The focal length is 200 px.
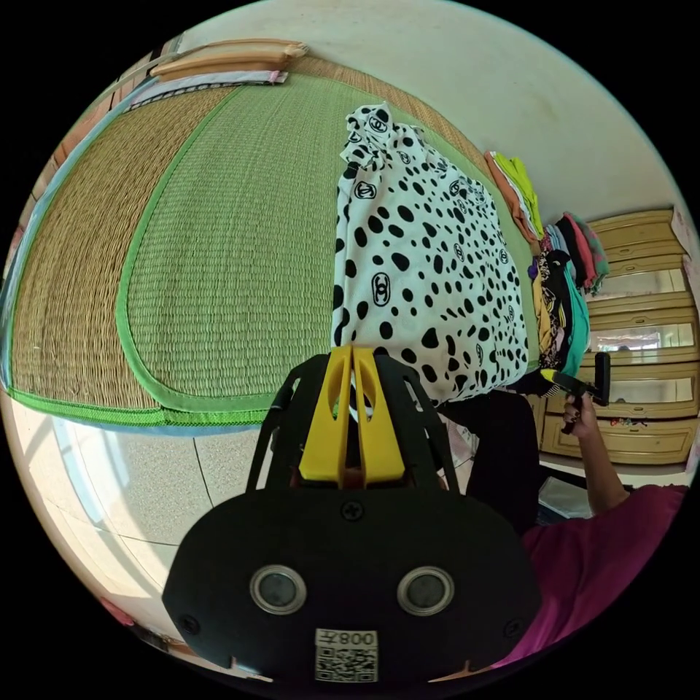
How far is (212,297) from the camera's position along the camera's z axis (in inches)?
5.05

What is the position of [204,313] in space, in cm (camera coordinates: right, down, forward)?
(-10.9, -3.2, 12.5)

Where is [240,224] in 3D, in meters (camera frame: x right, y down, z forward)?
(-0.096, -0.114, 0.138)

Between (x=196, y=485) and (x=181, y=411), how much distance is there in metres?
0.640

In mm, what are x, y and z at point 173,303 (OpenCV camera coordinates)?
(-132, -40, 113)

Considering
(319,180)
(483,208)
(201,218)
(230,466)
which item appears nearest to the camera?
(201,218)

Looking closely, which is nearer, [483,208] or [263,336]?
[263,336]

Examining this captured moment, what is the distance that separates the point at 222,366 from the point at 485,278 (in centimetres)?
40.2

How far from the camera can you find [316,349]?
16.4cm

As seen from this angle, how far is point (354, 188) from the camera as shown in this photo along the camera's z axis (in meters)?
0.176

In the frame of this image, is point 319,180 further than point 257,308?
Yes

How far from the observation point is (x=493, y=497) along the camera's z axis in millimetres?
279

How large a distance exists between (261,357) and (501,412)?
491mm

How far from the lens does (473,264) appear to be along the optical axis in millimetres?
289

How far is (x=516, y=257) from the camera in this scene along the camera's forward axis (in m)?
0.464

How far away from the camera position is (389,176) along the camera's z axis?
201 mm

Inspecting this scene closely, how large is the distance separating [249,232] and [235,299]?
6.3 centimetres

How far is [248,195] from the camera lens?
0.140m

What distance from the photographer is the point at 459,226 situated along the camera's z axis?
0.929 feet

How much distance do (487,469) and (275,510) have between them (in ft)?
1.490

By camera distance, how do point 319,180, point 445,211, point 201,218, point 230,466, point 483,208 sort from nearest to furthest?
point 201,218 < point 319,180 < point 445,211 < point 483,208 < point 230,466

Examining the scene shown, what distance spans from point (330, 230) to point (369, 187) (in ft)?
0.252
